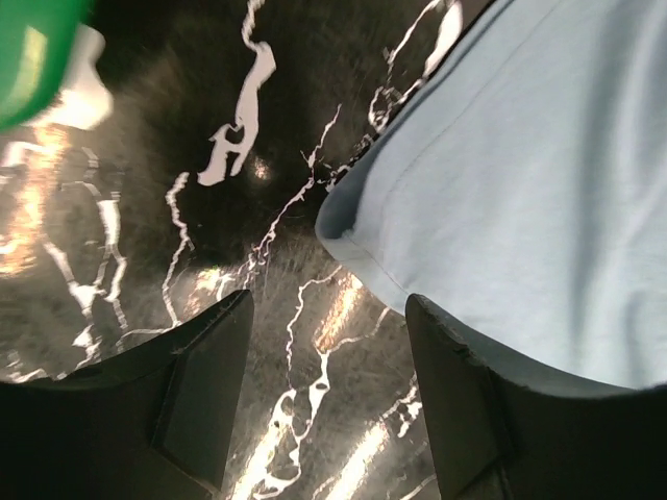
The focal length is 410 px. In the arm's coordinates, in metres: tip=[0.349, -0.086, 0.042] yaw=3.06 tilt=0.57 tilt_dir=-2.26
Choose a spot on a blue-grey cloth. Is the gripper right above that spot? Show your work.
Blue-grey cloth: pixel (508, 202)
Where the gripper would land: (305, 271)
Gap right in the image ≈ 0.101 m
Gap up in the image ≈ 0.023 m
Image right, in the arm's axes = (cos(yaw), sin(yaw)) = (cos(3.06), sin(3.06)) = (-0.997, 0.082)
Image up, in the arm's axes = (-sin(yaw), cos(yaw)) = (-0.082, -0.997)
Move = gap right × image right + gap up × image up = 0.101 × (-0.997, 0.082) + 0.023 × (-0.082, -0.997) = (-0.103, -0.015) m
Goal = tip + move = (0.349, -0.086) + (-0.103, -0.015) = (0.246, -0.101) m
Length of the move = √((-0.103)² + (-0.015)²) = 0.104 m
Lined up (within 0.02 m)? 0.104 ≥ 0.02, so no
